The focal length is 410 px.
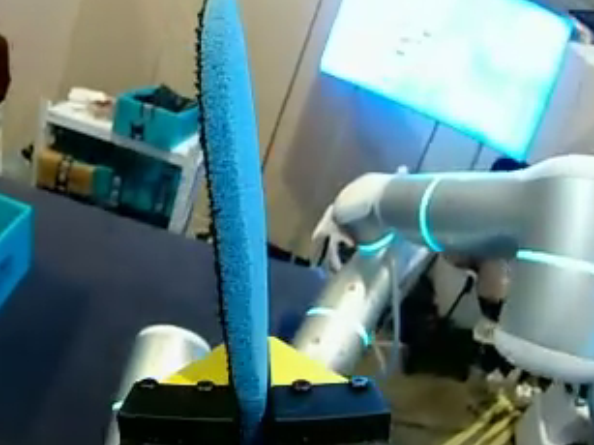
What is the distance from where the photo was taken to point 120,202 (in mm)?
1780

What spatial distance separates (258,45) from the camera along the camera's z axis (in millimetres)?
2093

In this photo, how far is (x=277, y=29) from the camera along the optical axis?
2.050 meters

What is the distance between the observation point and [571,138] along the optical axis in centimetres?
199.7

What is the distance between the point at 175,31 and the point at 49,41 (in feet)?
2.954

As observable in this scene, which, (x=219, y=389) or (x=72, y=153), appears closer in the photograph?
(x=219, y=389)

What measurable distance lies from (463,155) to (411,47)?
64.3 centimetres

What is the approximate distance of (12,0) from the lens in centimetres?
167.9

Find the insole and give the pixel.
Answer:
[231, 177]

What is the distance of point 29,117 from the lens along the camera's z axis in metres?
2.309

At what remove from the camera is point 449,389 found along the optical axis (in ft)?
6.570

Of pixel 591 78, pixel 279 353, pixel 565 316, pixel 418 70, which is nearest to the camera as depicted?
pixel 279 353

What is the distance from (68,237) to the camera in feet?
2.674

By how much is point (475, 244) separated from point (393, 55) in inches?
59.06

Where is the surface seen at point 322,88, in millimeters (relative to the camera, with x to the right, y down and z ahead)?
(145, -727, 2145)

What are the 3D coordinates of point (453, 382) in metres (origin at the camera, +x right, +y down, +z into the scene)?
(0.891, 0.907, 2.069)

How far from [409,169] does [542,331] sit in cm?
197.1
